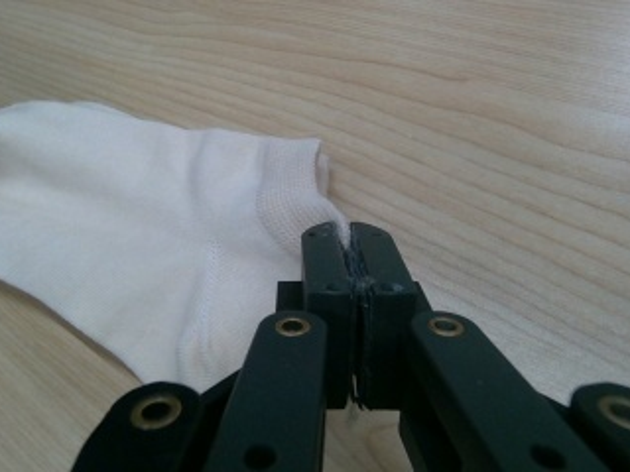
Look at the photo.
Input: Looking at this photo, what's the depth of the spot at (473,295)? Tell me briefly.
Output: Estimated at 125 mm.
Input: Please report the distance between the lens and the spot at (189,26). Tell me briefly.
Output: Depth: 220 mm.
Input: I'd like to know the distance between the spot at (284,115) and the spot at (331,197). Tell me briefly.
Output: It comes to 47 mm.
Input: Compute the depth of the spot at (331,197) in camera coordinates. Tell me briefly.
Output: The spot at (331,197) sits about 151 mm away.
